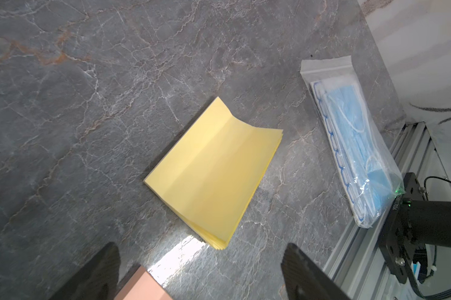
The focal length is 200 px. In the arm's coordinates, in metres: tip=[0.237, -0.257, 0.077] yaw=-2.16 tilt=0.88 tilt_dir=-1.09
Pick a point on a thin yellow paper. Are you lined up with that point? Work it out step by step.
Thin yellow paper: at (206, 176)
Where the gripper would land if lowered vertically: (153, 234)
Error right in the picture ~ 0.040 m
Error up in the picture ~ 0.040 m
Picture right, in the arm's axes = (cos(yaw), sin(yaw)) = (cos(-2.16), sin(-2.16)) = (-0.556, -0.831)
Picture up, in the arm's axes = (-sin(yaw), cos(yaw)) = (0.831, -0.556)
Move = error right * picture right + error up * picture up = 0.040 * (-0.556, -0.831) + 0.040 * (0.831, -0.556) = (0.011, -0.055) m
Goal = tip + move = (0.237, -0.257) + (0.011, -0.055) = (0.248, -0.312) m
Length of the move = sqrt(0.011**2 + (-0.055)**2) = 0.056 m
Lined up (within 0.02 m)? 0.056 >= 0.02, so no
